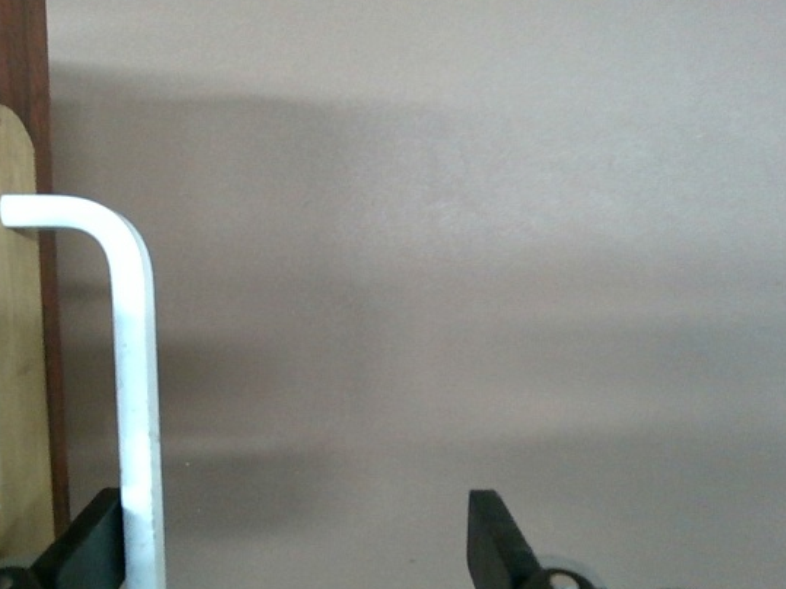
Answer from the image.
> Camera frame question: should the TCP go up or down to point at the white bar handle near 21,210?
Up
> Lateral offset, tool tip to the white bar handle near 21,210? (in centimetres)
6.7cm left
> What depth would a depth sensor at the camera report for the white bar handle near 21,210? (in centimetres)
13.7cm
